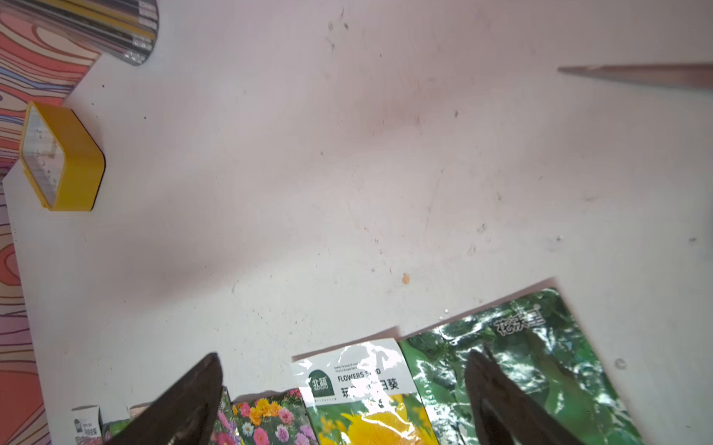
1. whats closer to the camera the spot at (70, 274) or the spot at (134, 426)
the spot at (134, 426)
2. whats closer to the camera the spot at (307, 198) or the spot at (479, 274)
the spot at (479, 274)
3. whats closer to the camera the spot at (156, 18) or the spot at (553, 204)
the spot at (553, 204)
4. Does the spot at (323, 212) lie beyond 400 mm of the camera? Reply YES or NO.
NO
